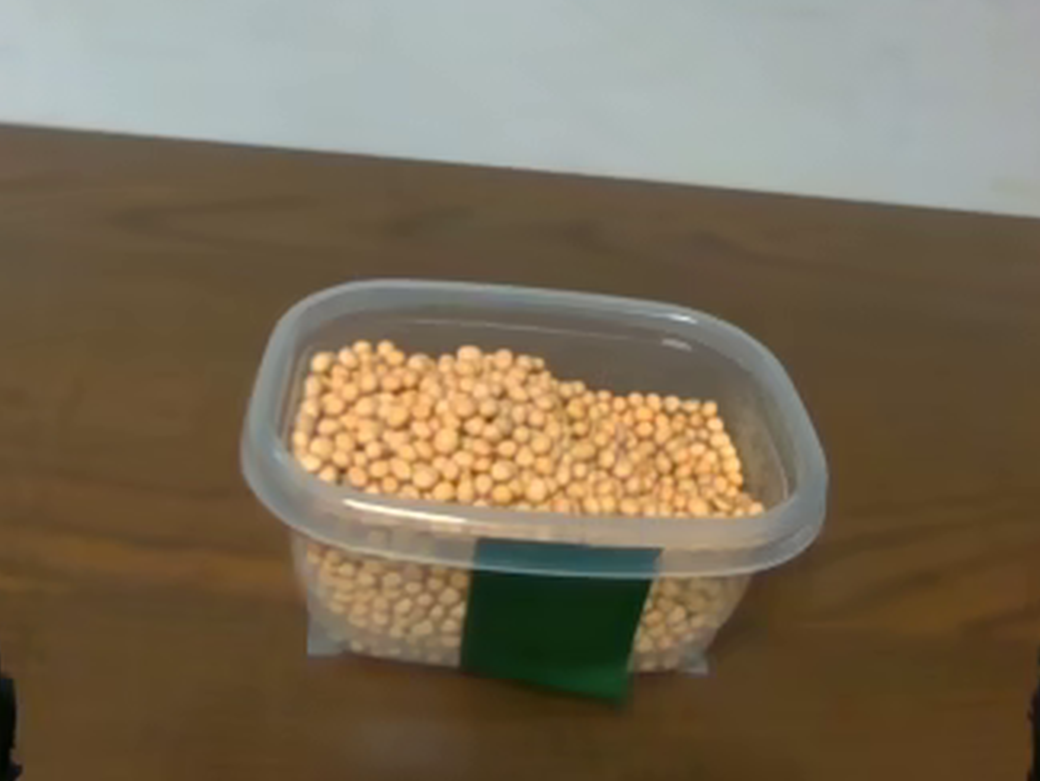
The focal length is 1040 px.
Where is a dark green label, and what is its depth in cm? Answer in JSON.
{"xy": [552, 622], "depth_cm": 27.4}
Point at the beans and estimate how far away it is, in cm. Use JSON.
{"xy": [513, 436], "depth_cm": 30.0}
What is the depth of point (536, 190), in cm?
59.6
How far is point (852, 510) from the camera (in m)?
0.38
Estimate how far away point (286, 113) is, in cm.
60.0
